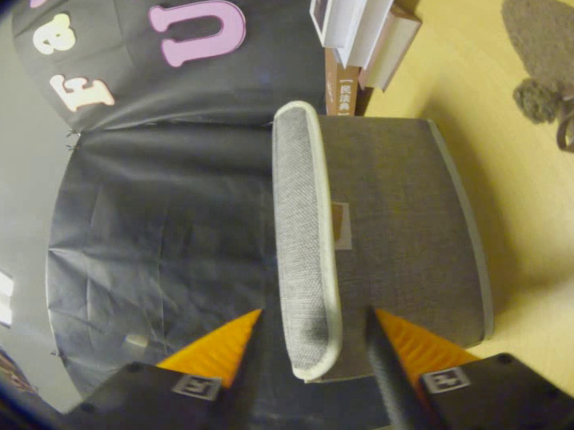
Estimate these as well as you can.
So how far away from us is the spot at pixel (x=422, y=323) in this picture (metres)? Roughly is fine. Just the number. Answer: 0.16
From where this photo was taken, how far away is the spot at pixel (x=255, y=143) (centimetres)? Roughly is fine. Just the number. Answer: 104
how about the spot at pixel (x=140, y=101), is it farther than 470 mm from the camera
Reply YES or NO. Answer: YES
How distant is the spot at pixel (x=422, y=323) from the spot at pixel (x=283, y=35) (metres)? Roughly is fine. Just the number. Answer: 0.93
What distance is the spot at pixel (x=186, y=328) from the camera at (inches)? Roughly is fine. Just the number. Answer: 31
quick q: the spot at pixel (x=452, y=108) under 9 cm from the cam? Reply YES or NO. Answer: NO
